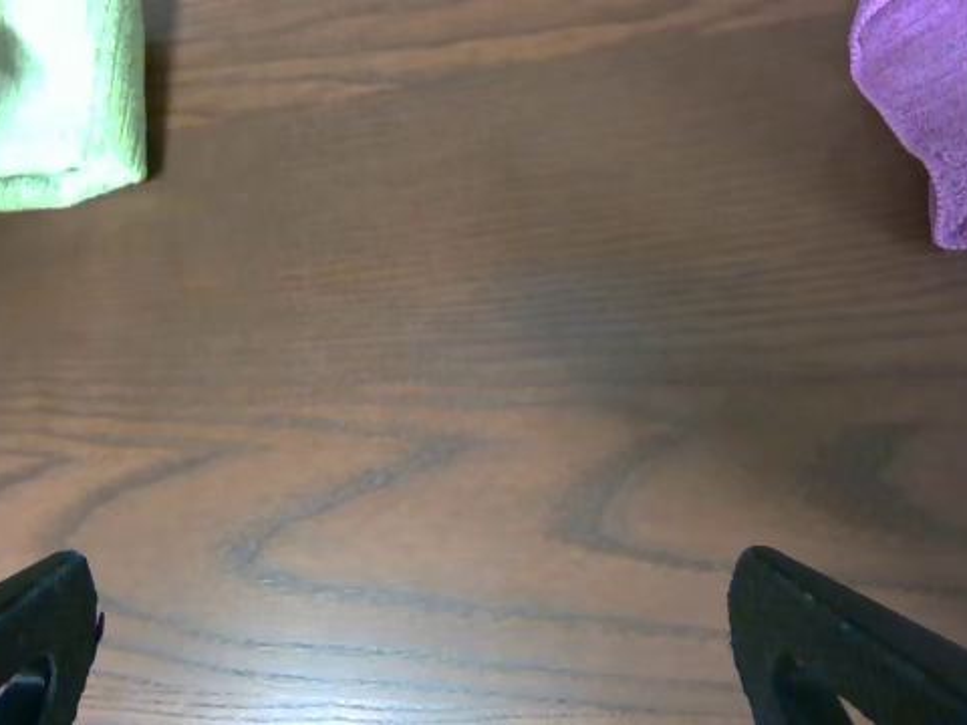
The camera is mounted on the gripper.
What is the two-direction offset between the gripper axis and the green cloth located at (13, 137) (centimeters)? To line the gripper up with the green cloth located at (13, 137) in its own frame, it should move 20.5 cm to the left and 3.6 cm up.
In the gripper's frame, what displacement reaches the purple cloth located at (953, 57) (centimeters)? You'd move 20.7 cm to the right, 7.4 cm up and 20.0 cm forward.
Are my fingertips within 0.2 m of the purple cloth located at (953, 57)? no
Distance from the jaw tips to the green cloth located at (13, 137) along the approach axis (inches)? Something like 11.1 in.
